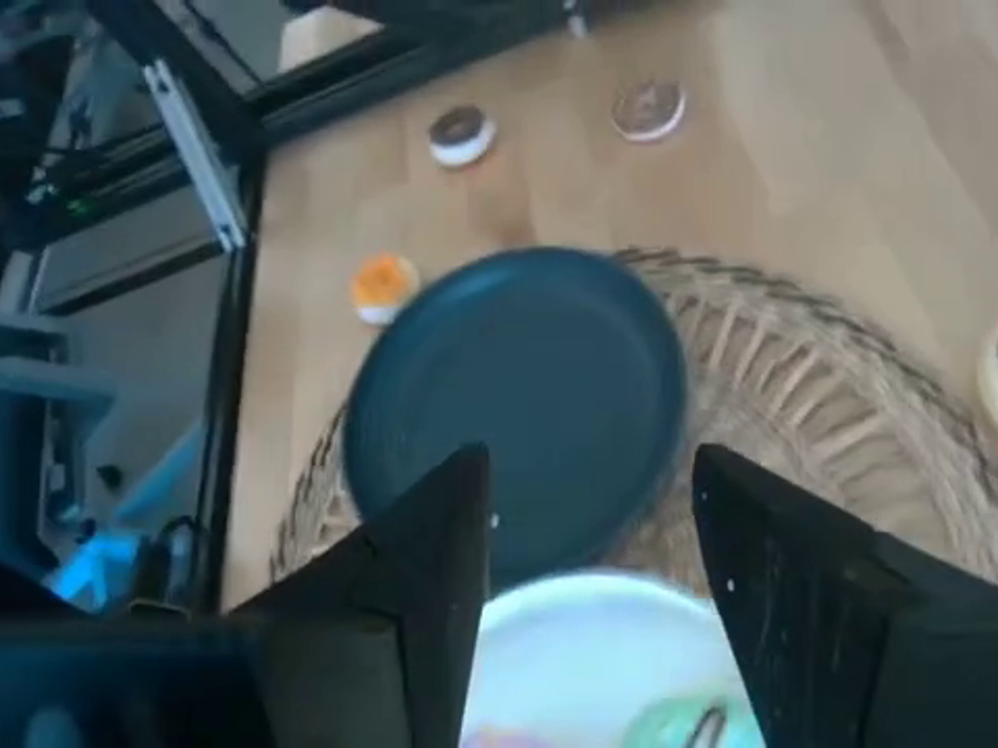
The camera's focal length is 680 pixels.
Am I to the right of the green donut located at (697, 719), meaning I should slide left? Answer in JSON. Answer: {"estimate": false}
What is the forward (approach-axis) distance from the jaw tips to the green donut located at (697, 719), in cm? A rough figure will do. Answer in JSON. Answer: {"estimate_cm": 9}
